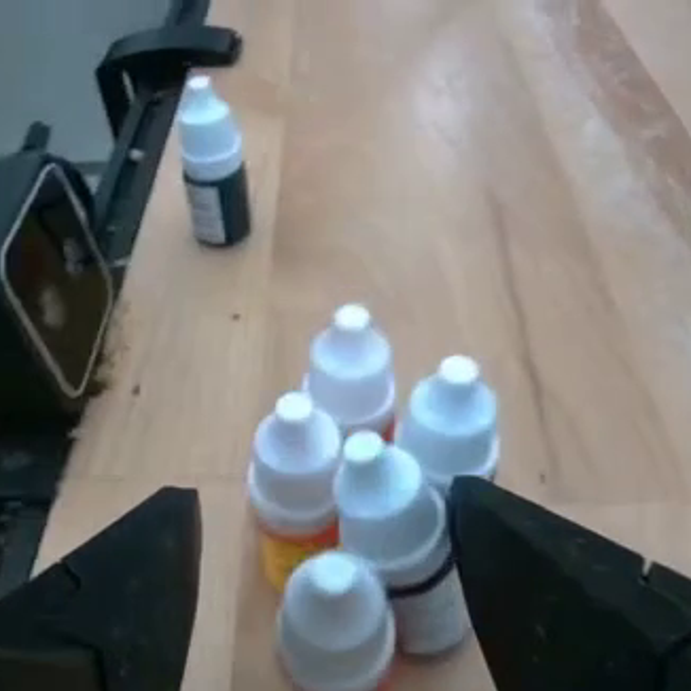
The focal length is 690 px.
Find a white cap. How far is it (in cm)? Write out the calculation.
Position in the image: (335, 624)
Endpoints: (278, 627), (393, 627)
Size in the image = 393 − 278 = 115 px
True size ≈ 1.7 cm
Distance = focal length × true size ÷ size in the image = 690 × 1.7 ÷ 115 = 10.2 cm
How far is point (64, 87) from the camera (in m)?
2.017
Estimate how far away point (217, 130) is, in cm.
18.8
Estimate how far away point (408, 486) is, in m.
0.102
